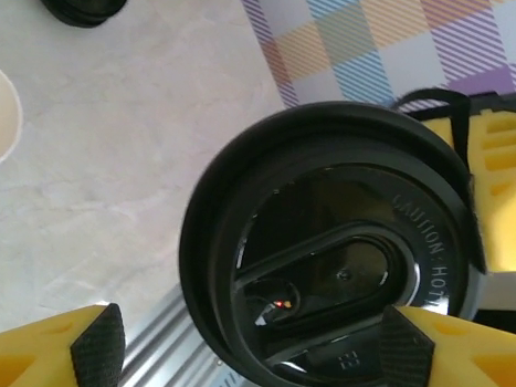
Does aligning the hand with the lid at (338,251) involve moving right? Yes.
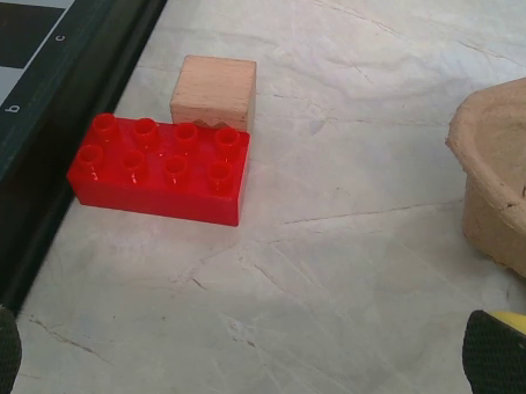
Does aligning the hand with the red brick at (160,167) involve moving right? No.
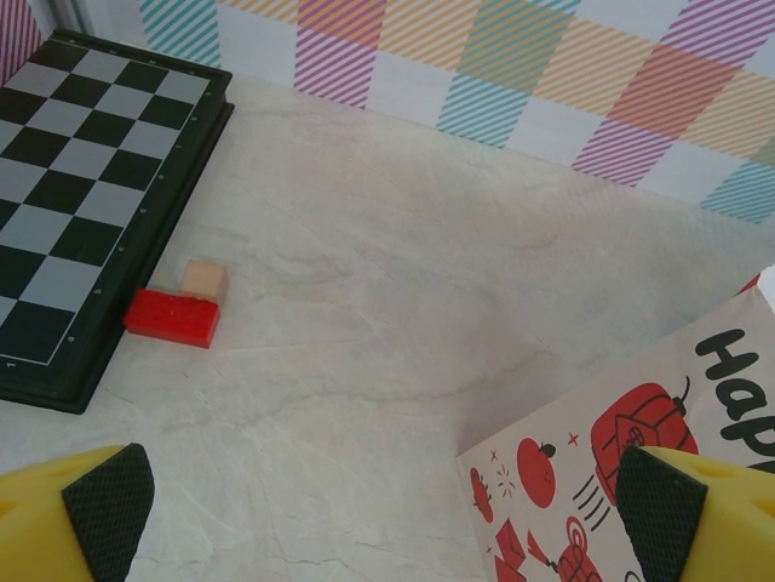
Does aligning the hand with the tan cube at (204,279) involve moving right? No.
